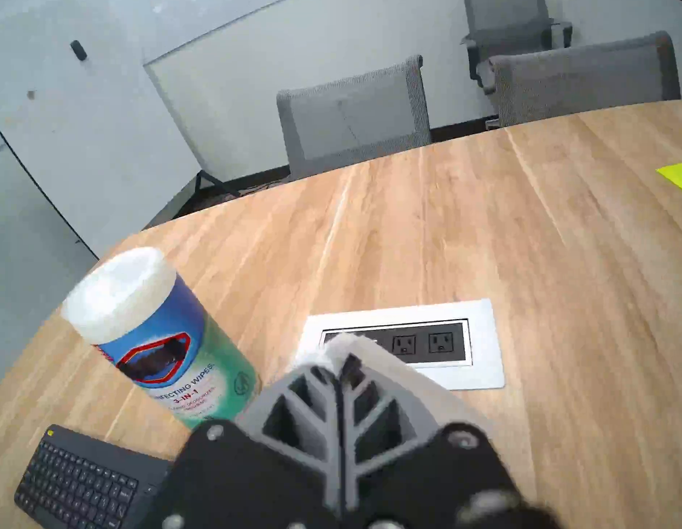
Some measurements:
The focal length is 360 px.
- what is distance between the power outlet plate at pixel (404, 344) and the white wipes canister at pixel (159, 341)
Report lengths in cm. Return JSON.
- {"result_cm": 26.6}
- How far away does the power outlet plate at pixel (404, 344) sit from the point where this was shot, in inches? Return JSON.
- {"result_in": 16.4}
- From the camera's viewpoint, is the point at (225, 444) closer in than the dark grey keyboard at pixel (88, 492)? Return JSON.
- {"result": true}
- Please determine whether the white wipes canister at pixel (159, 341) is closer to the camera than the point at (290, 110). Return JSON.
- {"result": true}
